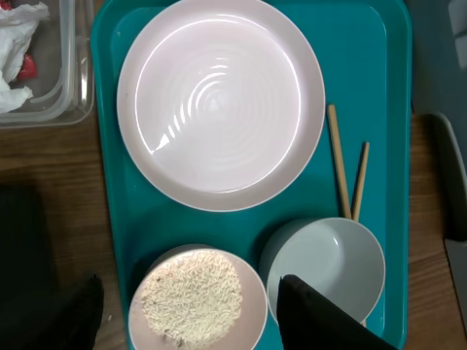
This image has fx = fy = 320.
Prompt: Hey, is the teal tray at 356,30 within 0.5 m of your fingertips right now? Answer yes or no.
Response: yes

Prompt: The white plate at 222,90 — depth, in meters?
Response: 0.287

Prompt: Which way is the white plate at 222,90 from the gripper, left or right?
Response: right

Prompt: How far is the white plate at 222,90 from the tool's pointing line, up or down, in the wrist camera image, in meters? Positive means down.
Response: -0.015

